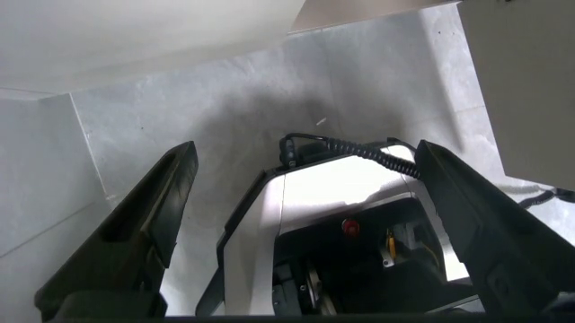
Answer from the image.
Measured from the camera, the spot at pixel (x=19, y=301) is three hundred ninety-five millimetres away.
By my estimate, the spot at pixel (x=280, y=88) is six hundred eighty-three millimetres from the camera.
Between the spot at pixel (x=175, y=82) and the spot at pixel (x=554, y=16), the one lying at greater depth is the spot at pixel (x=175, y=82).
The scene depth at the spot at pixel (x=271, y=113) is six hundred ninety-one millimetres.
In this image, the depth of the spot at pixel (x=286, y=131) is roughly seven hundred four millimetres.
The spot at pixel (x=328, y=121) appears at a camera distance of seven hundred seventeen millimetres.
